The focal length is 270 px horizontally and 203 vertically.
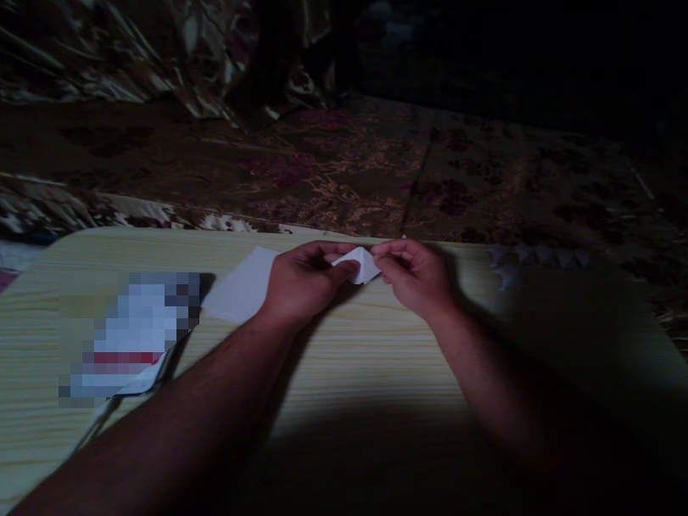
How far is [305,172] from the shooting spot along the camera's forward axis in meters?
0.806

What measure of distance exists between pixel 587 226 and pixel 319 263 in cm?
80.2

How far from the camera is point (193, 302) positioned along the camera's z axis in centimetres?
33.6

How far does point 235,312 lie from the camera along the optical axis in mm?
330

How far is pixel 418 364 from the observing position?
286 mm

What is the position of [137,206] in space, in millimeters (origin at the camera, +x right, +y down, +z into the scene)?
(-477, -160, 738)

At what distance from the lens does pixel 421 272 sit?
0.267 m

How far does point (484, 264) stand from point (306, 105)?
104.4cm

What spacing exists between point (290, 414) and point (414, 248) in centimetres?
24.6

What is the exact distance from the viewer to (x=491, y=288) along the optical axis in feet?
1.091

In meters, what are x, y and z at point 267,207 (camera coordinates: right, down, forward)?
(-0.179, -0.161, 0.704)

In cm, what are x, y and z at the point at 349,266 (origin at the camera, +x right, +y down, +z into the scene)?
(0.7, 1.3, 29.6)

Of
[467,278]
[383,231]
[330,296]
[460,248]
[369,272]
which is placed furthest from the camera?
[383,231]

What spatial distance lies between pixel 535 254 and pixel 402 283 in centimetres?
25.8

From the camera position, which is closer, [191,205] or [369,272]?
[369,272]

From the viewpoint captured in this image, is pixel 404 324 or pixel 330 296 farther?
pixel 404 324

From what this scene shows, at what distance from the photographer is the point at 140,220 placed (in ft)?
2.692

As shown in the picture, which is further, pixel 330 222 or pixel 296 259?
pixel 330 222

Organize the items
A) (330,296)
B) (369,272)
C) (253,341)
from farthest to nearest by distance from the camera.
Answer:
(369,272) > (330,296) > (253,341)

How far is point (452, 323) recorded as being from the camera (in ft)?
0.814

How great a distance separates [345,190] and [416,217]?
0.220 meters

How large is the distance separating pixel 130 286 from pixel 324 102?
3.484ft

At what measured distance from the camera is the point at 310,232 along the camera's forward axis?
662mm
